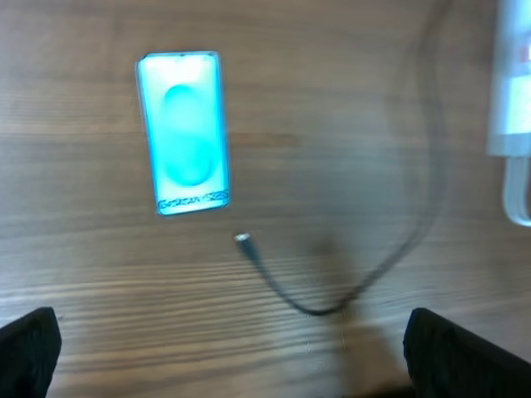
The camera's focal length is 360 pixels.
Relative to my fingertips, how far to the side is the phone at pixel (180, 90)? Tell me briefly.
Best guess: 1.9 inches to the left.
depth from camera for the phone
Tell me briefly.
Looks like 12.6 inches.
